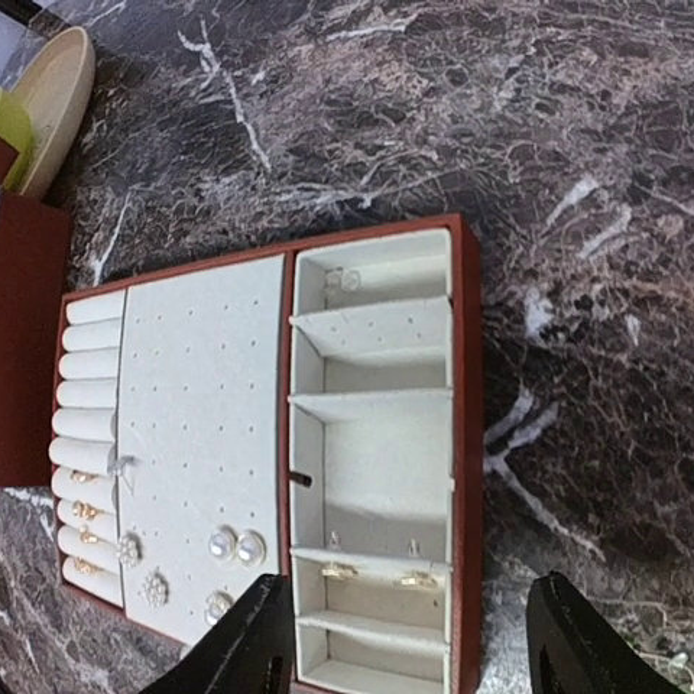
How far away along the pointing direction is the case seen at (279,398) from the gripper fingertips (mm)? 72 mm
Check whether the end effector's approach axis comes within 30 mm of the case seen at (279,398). no
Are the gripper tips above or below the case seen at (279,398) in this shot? below
